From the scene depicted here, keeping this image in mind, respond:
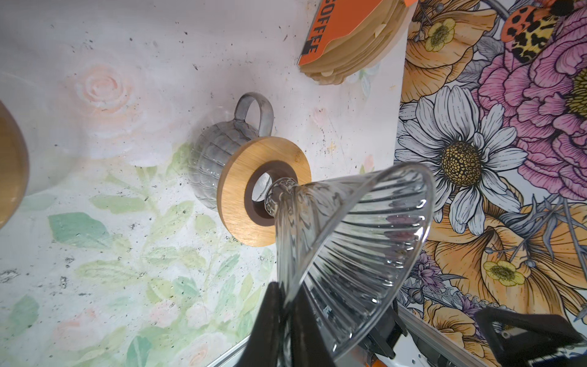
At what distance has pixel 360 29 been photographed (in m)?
0.26

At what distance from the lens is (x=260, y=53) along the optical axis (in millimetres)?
272

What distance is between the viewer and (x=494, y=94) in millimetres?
434

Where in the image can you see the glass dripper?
[355,242]

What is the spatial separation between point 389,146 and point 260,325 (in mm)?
548

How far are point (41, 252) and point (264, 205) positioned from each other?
0.21 meters

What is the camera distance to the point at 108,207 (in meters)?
0.21

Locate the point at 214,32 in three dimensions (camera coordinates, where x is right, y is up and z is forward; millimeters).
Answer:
(-82, 153, 235)

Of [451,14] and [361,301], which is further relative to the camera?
[451,14]

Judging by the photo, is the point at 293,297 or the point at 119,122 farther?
the point at 119,122

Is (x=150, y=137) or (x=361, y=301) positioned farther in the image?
(x=150, y=137)

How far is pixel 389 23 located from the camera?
277 mm

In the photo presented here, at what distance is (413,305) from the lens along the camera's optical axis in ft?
2.24

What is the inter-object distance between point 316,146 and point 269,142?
0.660ft

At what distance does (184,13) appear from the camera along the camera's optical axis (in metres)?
0.21

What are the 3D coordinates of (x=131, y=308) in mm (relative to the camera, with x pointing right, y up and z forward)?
(-182, -145, 243)

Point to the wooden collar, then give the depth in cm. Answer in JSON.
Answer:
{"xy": [241, 190], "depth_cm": 17.5}

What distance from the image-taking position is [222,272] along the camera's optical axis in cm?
30.7

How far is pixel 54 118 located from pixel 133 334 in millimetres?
238
